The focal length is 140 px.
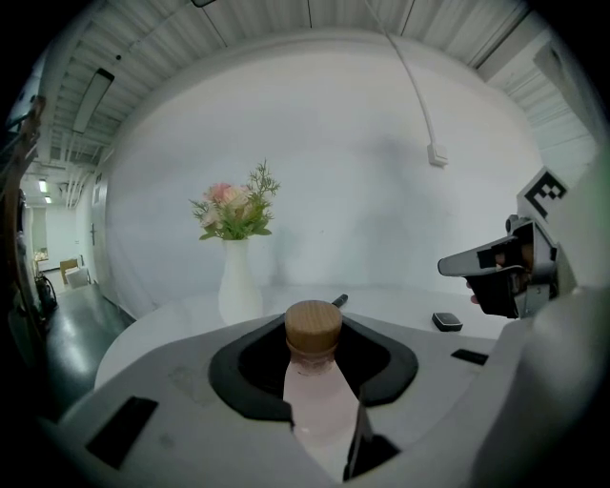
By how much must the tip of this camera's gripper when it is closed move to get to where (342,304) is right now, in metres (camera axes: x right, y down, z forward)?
(0.097, 0.131, 0.293)

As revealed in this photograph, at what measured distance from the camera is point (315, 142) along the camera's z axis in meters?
0.52

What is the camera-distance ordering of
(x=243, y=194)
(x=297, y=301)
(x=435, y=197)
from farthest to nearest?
(x=435, y=197) → (x=297, y=301) → (x=243, y=194)

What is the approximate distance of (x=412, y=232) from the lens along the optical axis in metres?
0.51

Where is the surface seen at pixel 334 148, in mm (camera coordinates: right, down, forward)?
(107, -383, 515)

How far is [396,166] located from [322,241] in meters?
0.44

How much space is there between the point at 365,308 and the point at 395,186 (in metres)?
0.47

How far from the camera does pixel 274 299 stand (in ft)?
1.42

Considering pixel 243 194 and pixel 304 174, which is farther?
pixel 304 174

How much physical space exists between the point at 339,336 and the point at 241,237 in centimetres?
24.5

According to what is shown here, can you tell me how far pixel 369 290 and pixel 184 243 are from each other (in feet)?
2.98

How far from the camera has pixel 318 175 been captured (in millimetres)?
533

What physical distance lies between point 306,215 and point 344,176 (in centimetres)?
21.5

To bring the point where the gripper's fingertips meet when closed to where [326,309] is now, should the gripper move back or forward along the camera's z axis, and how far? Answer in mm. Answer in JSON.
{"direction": "back", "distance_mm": 24}

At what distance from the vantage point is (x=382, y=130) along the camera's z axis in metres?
0.48

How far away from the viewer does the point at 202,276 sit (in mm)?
627

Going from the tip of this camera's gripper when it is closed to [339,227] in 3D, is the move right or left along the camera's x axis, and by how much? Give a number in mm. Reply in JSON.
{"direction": "right", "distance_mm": 116}

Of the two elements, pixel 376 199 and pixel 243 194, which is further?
pixel 376 199

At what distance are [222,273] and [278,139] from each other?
25.60 inches

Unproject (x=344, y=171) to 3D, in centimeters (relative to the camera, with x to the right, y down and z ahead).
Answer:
(14.5, -28.2, 52.1)

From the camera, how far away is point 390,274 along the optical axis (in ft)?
1.73

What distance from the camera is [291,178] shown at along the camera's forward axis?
545mm

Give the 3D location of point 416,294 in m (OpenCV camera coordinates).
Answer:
(0.397, 0.191, 0.436)

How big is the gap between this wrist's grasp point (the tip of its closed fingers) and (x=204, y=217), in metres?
0.24

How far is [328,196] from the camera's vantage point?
21.15 inches

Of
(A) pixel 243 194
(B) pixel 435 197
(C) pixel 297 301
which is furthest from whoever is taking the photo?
(B) pixel 435 197

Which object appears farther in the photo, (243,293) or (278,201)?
(278,201)
